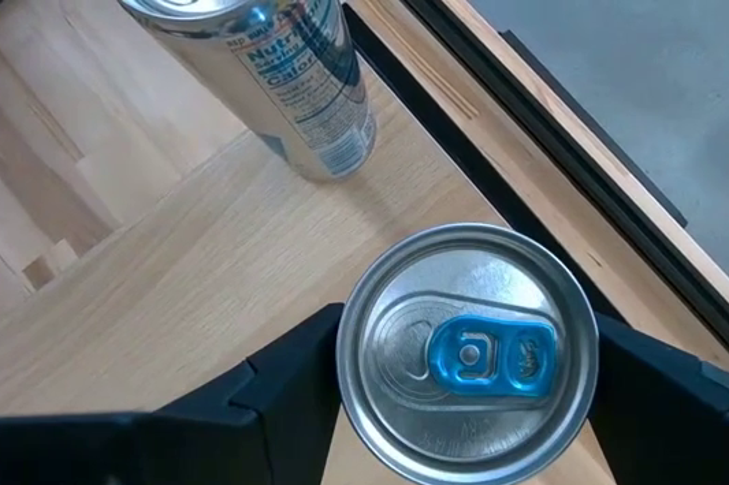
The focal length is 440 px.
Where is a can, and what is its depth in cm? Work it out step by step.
Position in the image: (467, 349)
Edge pixels: (337, 357), (597, 357)
Size in the image = 597 - 337 = 260 px
True size ≈ 5.1 cm
Distance = focal length · true size / size in the image = 440 · 5.1 / 260 = 8.6 cm
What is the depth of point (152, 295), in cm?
22.7
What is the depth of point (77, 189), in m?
0.385
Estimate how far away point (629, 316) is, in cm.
36.5
